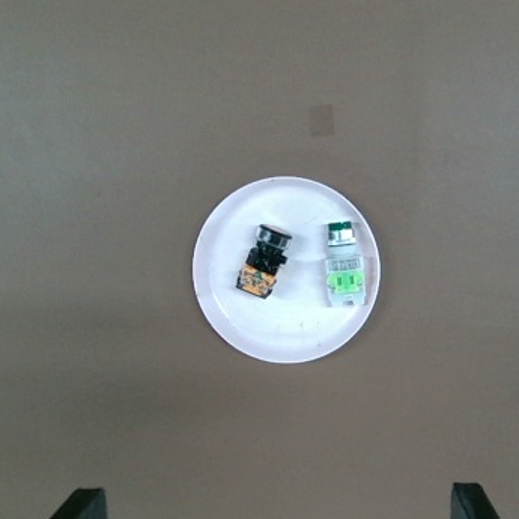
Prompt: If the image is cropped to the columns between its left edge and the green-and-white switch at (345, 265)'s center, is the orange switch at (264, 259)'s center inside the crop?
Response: Yes.

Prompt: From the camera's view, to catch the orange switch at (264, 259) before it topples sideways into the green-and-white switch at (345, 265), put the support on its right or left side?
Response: Right.

